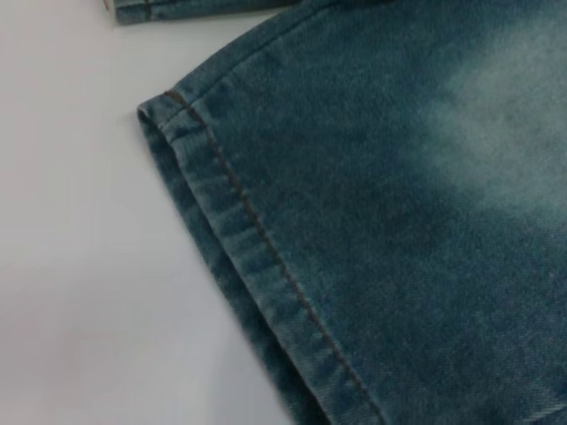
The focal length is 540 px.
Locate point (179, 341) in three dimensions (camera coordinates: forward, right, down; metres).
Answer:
(0.214, -0.039, 0.050)

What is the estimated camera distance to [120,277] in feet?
0.730

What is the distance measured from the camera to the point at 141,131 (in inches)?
9.49

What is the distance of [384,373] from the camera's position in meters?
0.206

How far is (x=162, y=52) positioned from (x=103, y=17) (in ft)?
0.117

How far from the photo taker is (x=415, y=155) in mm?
230

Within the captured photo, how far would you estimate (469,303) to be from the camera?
21.3 cm

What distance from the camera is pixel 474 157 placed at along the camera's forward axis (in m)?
0.229

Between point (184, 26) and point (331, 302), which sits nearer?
point (331, 302)

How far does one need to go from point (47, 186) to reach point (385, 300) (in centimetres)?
15.1

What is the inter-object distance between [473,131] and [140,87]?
149mm

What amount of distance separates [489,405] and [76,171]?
0.192 m

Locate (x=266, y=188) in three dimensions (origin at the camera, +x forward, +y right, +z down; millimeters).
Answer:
(229, -5, -12)

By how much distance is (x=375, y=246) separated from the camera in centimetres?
22.0

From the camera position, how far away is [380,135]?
0.234 meters

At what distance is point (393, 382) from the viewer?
0.673 ft

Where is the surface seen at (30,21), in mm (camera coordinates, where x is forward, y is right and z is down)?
(261, -118, -93)

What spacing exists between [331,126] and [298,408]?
118 millimetres

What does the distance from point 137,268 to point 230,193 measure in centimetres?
4.9
